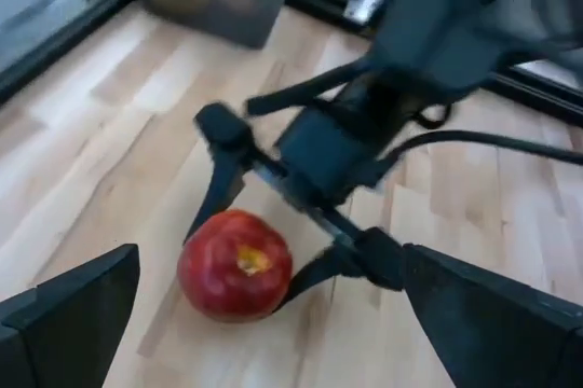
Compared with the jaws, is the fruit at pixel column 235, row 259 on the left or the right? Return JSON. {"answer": "left"}
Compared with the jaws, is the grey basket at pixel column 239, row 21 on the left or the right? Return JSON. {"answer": "left"}
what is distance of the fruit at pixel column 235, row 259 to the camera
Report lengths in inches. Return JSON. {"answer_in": 8.7}
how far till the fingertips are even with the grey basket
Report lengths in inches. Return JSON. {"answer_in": 16.1}
